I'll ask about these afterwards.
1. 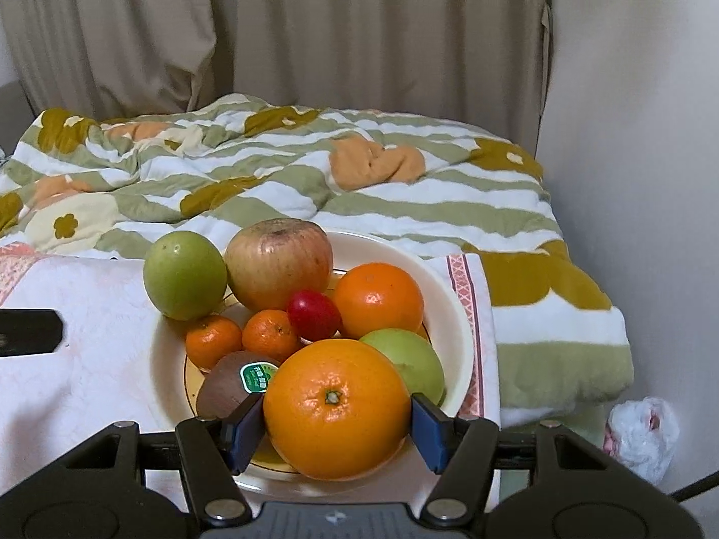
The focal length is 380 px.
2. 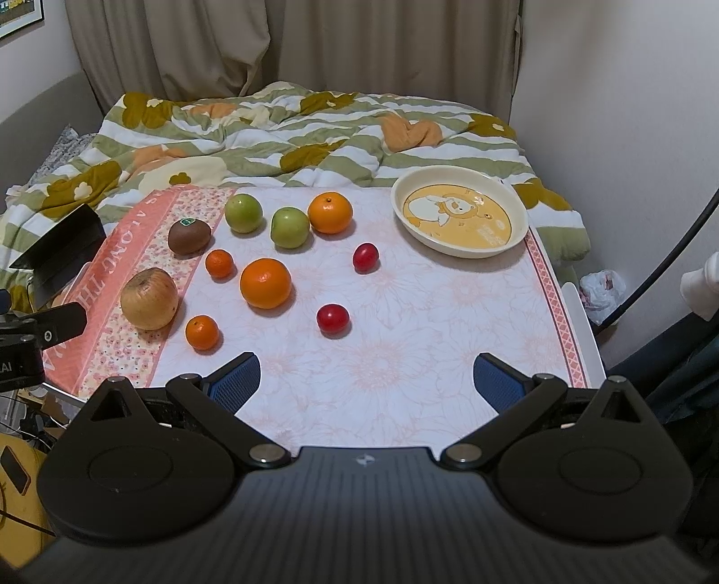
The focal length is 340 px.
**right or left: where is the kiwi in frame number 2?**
Left.

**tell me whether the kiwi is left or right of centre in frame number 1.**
Left.

